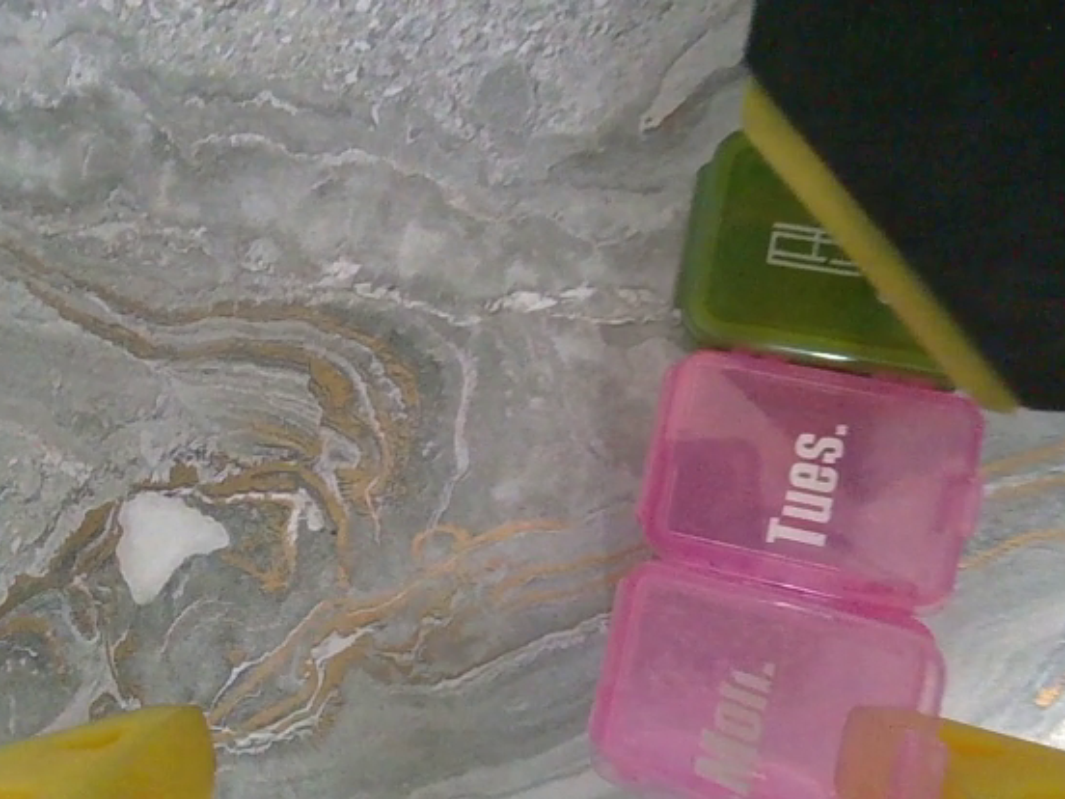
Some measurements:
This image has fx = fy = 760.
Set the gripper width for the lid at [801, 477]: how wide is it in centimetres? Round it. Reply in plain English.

Approximately 3cm.

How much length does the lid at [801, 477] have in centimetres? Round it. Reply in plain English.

My estimate is 4cm.

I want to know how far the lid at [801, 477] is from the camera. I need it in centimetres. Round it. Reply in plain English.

The depth is 10cm.

